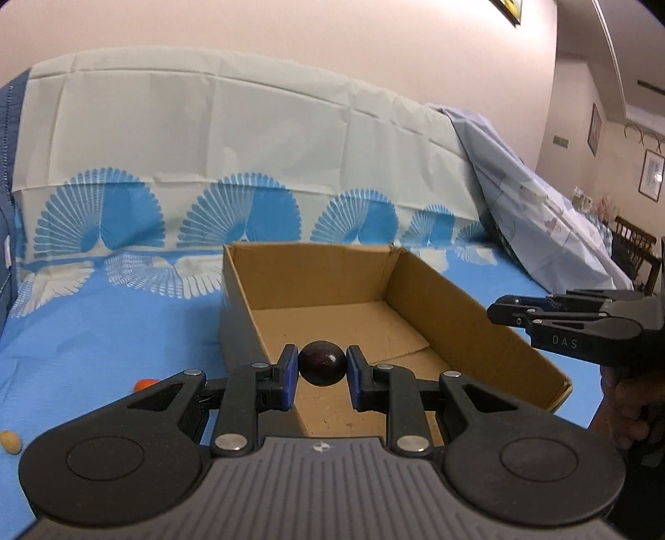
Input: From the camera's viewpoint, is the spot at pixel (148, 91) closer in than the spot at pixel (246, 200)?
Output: yes
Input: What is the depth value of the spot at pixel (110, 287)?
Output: approx. 426 millimeters
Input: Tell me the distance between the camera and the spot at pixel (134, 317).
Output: approx. 387 millimeters
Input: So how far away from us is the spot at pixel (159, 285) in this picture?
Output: approx. 460 millimeters
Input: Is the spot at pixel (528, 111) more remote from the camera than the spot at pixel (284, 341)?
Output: yes
